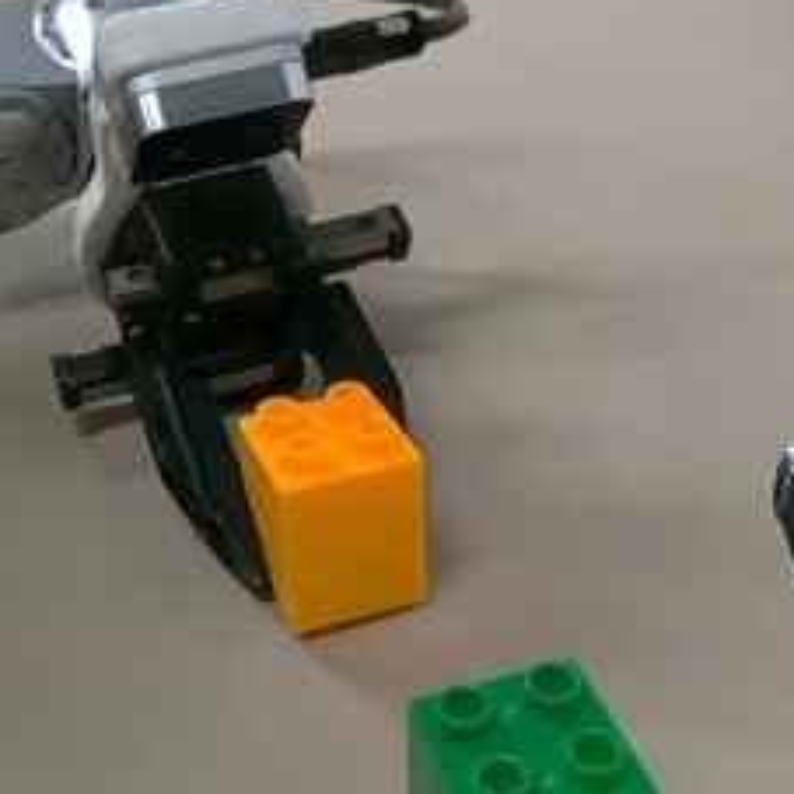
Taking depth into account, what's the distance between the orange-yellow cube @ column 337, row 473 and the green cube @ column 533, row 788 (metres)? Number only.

0.079

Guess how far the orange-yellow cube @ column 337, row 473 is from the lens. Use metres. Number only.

0.272

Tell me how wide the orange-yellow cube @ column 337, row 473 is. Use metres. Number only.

0.033

